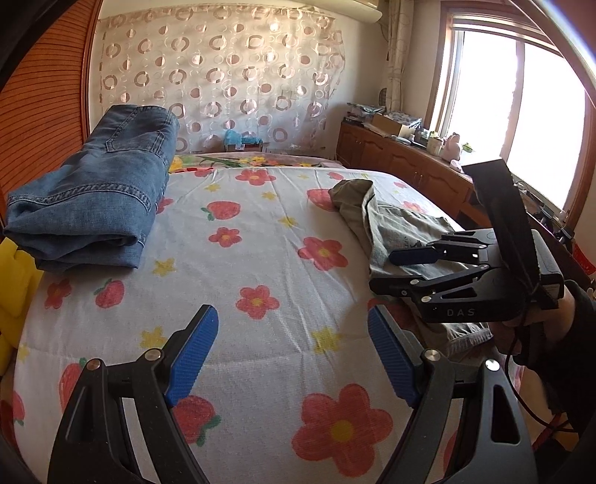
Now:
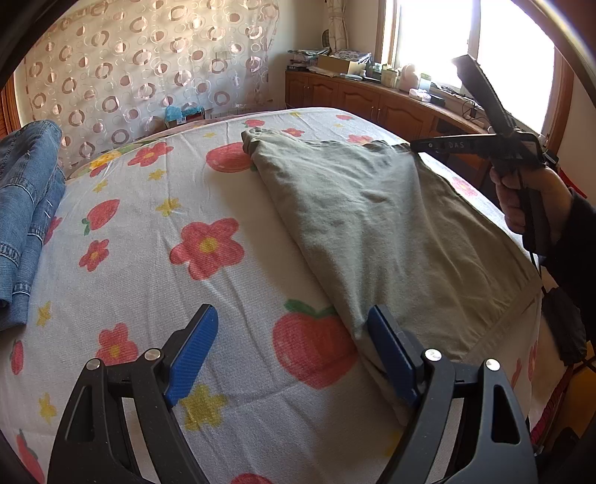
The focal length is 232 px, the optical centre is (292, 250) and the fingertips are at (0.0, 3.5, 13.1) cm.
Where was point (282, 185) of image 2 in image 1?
[369, 229]
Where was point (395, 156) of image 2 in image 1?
[436, 226]
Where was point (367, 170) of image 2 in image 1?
[419, 232]
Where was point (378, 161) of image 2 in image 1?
[424, 226]
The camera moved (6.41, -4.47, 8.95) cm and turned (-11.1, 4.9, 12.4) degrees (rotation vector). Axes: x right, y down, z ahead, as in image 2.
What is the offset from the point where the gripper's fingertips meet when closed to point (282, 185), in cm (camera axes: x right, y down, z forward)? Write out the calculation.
Same point in image 1: (369, 229)
Lens distortion: too large to triangulate
Depth ≈ 17.5 cm
Right of the camera ≈ -0.7 cm
Down from the camera ≈ -5.1 cm
Offset = (right, down, depth) - fingertips = (-0.7, -5.1, 17.5) - (0.0, 3.5, 13.1) = (-0.7, -8.6, 4.4) cm
Between the fingers? no
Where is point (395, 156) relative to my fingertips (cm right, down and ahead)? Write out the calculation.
Same point in image 1: (436, 226)
Lens distortion: too large to triangulate
Depth ≈ 23.2 cm
Right of the camera ≈ 11.9 cm
Down from the camera ≈ -10.8 cm
Offset = (right, down, depth) - fingertips = (11.9, -10.8, 23.2) - (0.0, 3.5, 13.1) = (11.9, -14.3, 10.1) cm
Between the fingers? no
